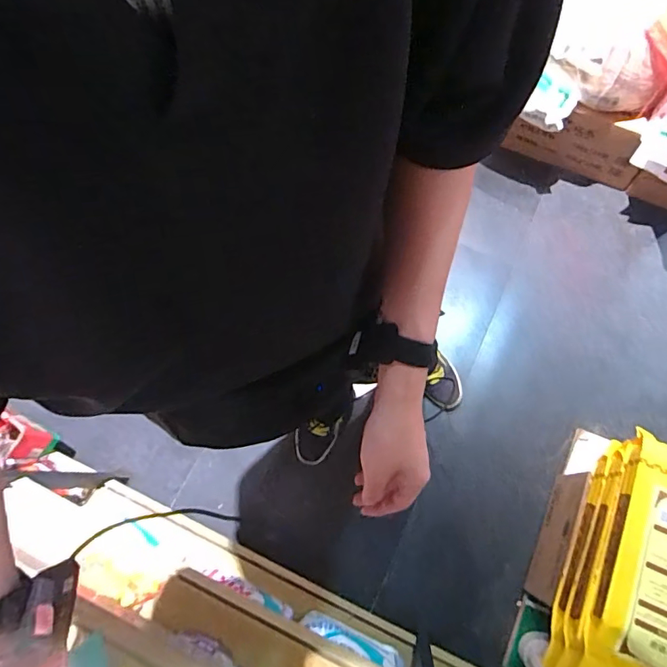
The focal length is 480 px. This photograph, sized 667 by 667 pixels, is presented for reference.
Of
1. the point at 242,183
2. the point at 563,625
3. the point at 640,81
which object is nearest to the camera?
the point at 242,183

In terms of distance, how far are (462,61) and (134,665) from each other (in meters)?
0.72

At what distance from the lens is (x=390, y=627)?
1.17m

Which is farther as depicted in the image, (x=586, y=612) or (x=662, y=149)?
(x=662, y=149)

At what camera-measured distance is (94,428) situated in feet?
4.88

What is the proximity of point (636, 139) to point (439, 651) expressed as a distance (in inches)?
56.80

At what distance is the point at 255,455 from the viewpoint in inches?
57.00

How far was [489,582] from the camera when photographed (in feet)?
3.97

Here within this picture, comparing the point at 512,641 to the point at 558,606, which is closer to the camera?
the point at 558,606

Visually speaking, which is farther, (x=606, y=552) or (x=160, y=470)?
(x=160, y=470)

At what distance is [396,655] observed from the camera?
1.10 m

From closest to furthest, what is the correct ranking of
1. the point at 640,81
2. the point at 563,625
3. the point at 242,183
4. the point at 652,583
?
the point at 242,183, the point at 652,583, the point at 563,625, the point at 640,81

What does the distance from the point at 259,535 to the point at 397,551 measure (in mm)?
364

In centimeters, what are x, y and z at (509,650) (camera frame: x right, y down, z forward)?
(44.3, 77.9, 117.7)

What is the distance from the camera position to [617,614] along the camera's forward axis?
0.76 meters

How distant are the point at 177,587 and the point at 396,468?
0.69 m

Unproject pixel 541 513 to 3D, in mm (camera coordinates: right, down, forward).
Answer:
(569, 483, 1258)

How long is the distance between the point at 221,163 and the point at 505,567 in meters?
1.29

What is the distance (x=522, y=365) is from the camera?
140.3cm

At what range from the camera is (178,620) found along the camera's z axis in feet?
2.95

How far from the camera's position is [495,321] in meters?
1.44

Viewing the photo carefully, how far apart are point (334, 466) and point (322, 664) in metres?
0.61

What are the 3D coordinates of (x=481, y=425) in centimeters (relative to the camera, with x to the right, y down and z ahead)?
(43.4, 26.1, 135.7)
